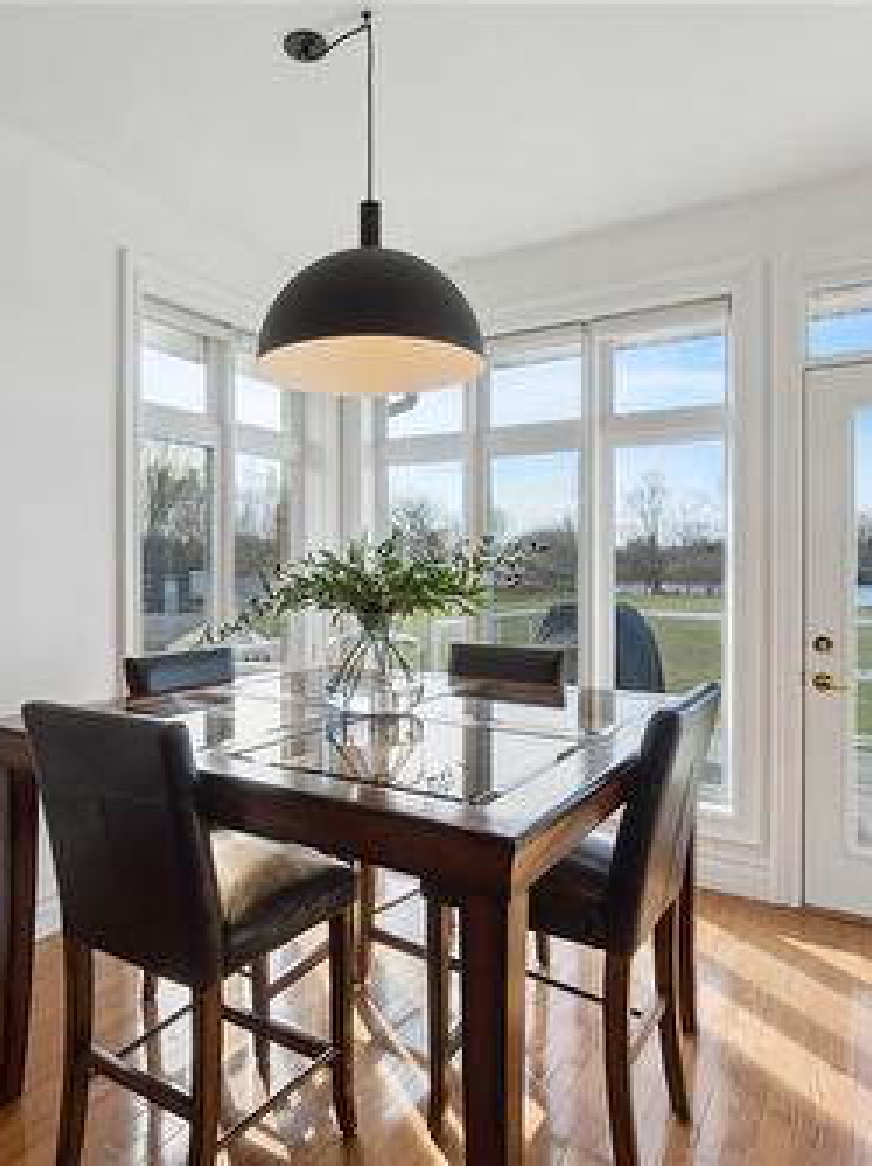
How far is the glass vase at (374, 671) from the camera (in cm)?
219.5
